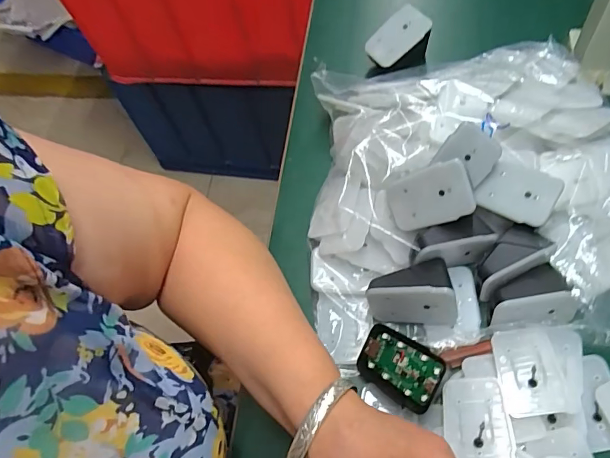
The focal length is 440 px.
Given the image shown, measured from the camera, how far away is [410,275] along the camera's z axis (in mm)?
332

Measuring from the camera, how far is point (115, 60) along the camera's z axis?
1.11 metres

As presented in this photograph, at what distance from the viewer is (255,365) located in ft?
0.87

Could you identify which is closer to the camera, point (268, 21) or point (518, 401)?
point (518, 401)

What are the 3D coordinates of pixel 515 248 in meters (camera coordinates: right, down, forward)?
(0.170, 0.016, 0.334)

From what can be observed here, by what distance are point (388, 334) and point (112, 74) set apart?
1.04 meters

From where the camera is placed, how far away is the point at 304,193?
1.407ft

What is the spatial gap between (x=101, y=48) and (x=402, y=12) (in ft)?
2.67

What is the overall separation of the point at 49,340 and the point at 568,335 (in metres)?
0.33

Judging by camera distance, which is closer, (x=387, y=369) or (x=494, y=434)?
(x=494, y=434)

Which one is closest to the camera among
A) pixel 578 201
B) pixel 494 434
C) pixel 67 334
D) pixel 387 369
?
pixel 67 334

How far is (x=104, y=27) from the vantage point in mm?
1045

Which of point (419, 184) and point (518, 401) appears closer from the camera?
point (518, 401)

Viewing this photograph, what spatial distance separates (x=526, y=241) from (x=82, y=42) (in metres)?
1.72

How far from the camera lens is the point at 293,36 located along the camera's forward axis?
993 mm

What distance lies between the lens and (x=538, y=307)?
308mm

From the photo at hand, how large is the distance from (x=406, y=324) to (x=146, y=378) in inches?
7.82

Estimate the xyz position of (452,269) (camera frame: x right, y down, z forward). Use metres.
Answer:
(0.128, 0.035, 0.361)

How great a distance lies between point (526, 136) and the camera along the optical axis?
39.7cm

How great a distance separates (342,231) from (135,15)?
2.724ft

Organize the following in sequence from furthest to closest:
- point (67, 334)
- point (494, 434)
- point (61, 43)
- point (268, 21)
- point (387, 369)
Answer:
1. point (61, 43)
2. point (268, 21)
3. point (387, 369)
4. point (494, 434)
5. point (67, 334)

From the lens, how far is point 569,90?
0.42 m

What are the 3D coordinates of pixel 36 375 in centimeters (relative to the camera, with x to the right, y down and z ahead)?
(-10.7, 6.2, 19.8)
